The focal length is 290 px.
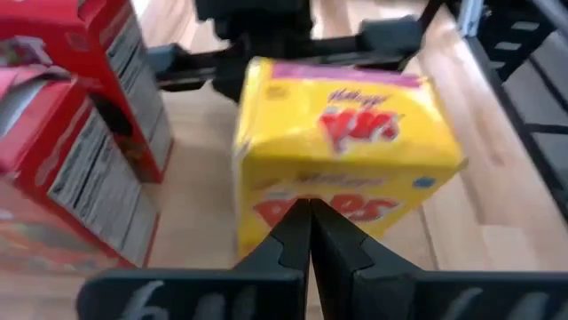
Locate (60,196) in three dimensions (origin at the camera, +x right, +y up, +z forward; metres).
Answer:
(-0.075, -0.012, 0.095)

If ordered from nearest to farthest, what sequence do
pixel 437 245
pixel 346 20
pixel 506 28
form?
pixel 437 245 < pixel 346 20 < pixel 506 28

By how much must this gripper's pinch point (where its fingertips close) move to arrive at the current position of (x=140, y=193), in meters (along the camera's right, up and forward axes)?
(-0.092, 0.002, 0.051)

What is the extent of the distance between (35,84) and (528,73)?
9.003 feet

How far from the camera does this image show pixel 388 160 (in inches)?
3.70

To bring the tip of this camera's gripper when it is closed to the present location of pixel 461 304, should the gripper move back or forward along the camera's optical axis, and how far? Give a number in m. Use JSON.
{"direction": "back", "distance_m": 0.073}

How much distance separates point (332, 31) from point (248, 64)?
0.29 m

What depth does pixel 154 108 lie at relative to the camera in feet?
0.60

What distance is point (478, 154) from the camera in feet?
1.05

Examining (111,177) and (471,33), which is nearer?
(111,177)

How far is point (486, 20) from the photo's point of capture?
544 mm

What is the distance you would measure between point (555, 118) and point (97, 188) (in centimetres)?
243.1

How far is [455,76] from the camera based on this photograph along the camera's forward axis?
398 millimetres

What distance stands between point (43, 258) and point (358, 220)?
0.15 meters

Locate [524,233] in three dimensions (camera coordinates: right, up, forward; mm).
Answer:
(228, -68, 271)

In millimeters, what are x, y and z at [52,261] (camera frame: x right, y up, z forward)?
(-117, -50, 142)

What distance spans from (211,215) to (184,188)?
0.03m

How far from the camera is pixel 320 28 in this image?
1.385 feet

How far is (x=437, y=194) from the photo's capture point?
0.28m

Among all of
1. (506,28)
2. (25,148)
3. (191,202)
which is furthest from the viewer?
(506,28)

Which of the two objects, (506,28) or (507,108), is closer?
(507,108)

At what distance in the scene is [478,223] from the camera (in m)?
0.27

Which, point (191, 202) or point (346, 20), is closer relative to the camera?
point (191, 202)

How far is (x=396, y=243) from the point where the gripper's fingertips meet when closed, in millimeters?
120

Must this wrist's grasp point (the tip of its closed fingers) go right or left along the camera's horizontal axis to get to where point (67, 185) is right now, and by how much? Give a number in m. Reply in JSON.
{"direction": "left", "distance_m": 0.085}

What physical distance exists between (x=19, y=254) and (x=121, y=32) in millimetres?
116

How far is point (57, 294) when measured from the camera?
0.17 metres
